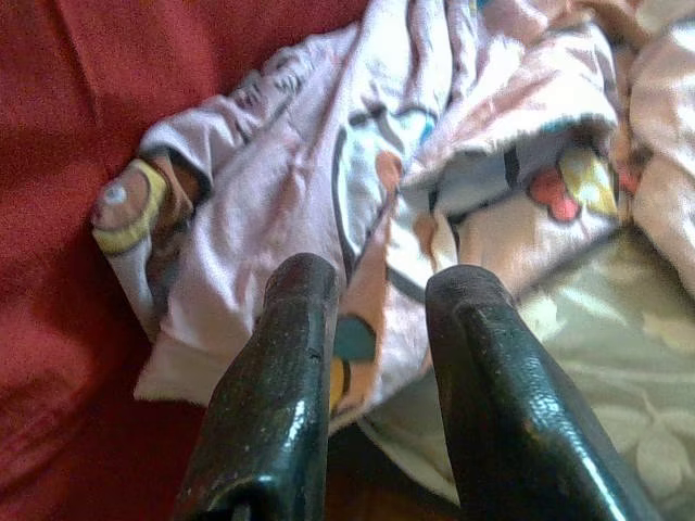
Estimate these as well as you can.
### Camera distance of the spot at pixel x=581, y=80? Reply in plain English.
The spot at pixel x=581, y=80 is at a depth of 12.8 inches.

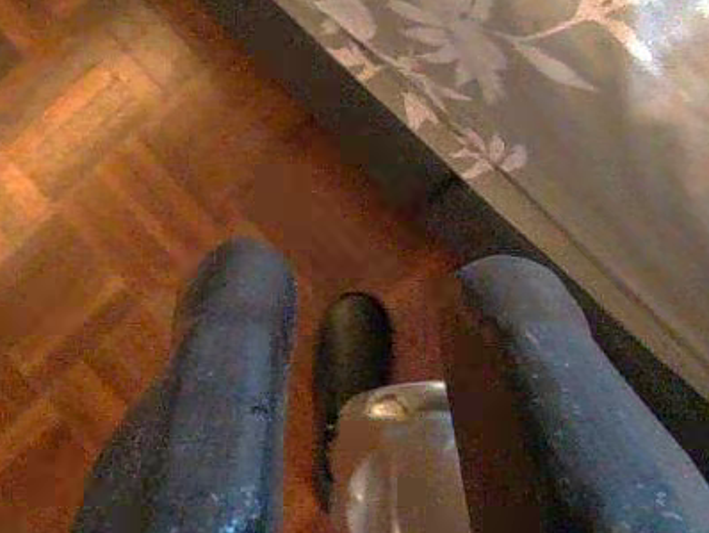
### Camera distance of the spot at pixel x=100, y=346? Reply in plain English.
The spot at pixel x=100, y=346 is at a depth of 26.3 inches.

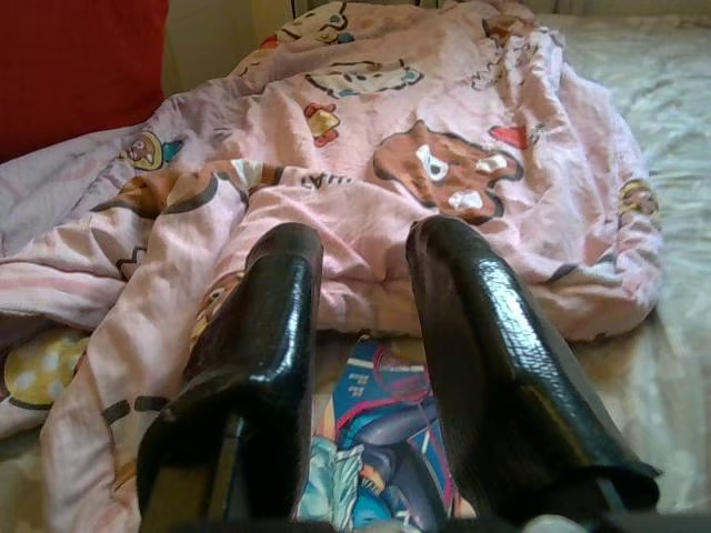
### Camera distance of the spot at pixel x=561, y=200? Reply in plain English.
The spot at pixel x=561, y=200 is at a depth of 19.7 inches.

